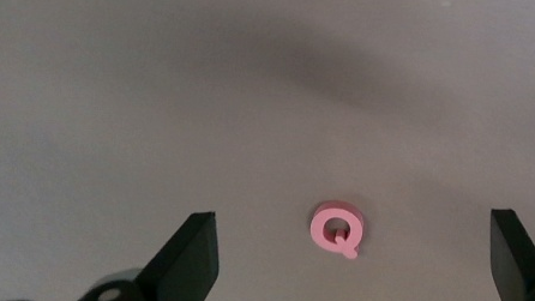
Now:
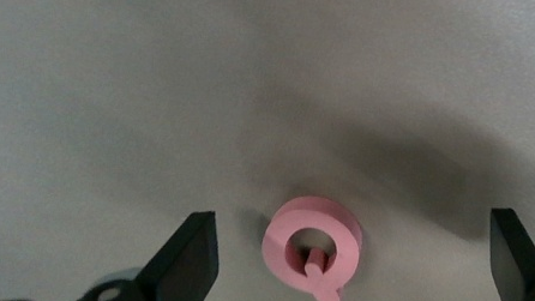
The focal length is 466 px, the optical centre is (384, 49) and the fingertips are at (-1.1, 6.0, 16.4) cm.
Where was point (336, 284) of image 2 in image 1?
[353, 246]
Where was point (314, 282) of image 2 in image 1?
[341, 246]
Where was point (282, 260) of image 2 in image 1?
[321, 236]
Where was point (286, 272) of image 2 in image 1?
[324, 242]
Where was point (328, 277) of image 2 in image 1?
[348, 242]
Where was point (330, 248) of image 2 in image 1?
[347, 227]
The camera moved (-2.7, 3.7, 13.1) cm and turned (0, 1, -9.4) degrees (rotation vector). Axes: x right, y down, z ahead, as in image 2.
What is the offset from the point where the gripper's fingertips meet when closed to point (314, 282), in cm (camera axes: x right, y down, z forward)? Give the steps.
Match in image 1: (341, 246)
Lens distortion: small
Corrected for the turn = (341, 246) rotated by (0, -1, 9.4) degrees = (301, 236)
Disparity in y = 236 - 282 = -46 px
Pixels from centre = 236 - 49 = 187 px
Depth = (focal length * move down - pixels from centre * move ahead) / disparity = (466 * 3.7 - 187 * 13.1) / (-46) = (1724.2 - 2449.7) / (-46) = -725.5 / (-46) = 15.8 cm
Right of the camera = (x - centre x) * depth / focal length = (314 - 384) * 15.8 / 466 = -2.4 cm
Down from the camera = (y - centre y) * depth / focal length = (282 - 49) * 15.8 / 466 = 7.9 cm
Offset = (right, down, depth) - fingertips = (-2.4, 7.9, 15.8) - (-1.1, 6.0, 16.4) = (-1.3, 1.9, -0.6) cm
Is that point where the fingertips would close? no
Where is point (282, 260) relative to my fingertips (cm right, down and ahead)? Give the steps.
Match in image 1: (321, 236)
Lens distortion: small
Corrected for the turn = (321, 236) rotated by (0, -1, 9.4) degrees = (283, 223)
Disparity in y = 223 - 260 = -37 px
Pixels from centre = 223 - 49 = 174 px
Depth = (focal length * move down - pixels from centre * move ahead) / disparity = (466 * 3.7 - 174 * 13.1) / (-37) = (1724.2 - 2279.4) / (-37) = -555.2 / (-37) = 15.0 cm
Right of the camera = (x - centre x) * depth / focal length = (282 - 384) * 15.0 / 466 = -3.3 cm
Down from the camera = (y - centre y) * depth / focal length = (260 - 49) * 15.0 / 466 = 6.8 cm
Offset = (right, down, depth) - fingertips = (-3.3, 6.8, 15.0) - (-1.1, 6.0, 16.4) = (-2.2, 0.8, -1.4) cm
Is that point where the fingertips would close? maybe
